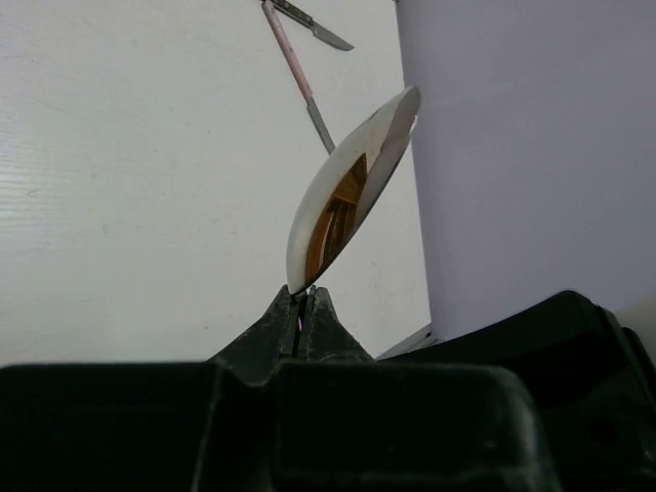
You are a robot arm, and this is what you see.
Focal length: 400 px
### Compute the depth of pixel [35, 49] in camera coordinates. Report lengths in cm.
25.5 centimeters

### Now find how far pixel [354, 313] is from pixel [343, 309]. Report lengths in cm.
2.8 centimeters

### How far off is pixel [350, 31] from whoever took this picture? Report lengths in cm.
63.0 centimeters

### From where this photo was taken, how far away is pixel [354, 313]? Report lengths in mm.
568 millimeters

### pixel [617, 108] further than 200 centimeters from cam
No

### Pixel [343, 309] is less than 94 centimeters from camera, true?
Yes

